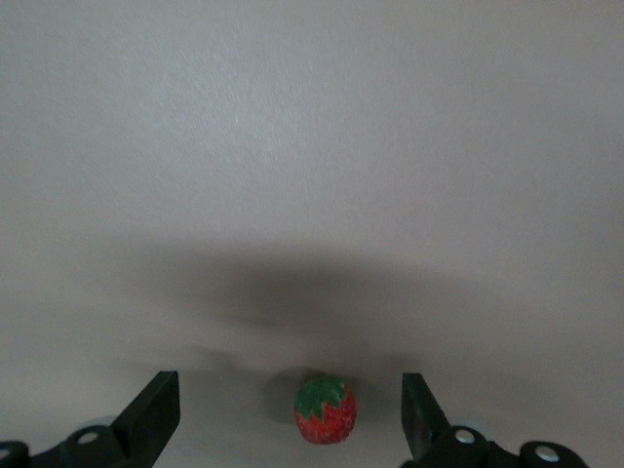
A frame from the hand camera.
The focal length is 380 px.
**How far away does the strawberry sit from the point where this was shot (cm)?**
roughly 17.9 centimeters

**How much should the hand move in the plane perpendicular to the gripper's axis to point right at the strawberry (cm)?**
1.6 centimeters to the right; 2.0 centimeters down

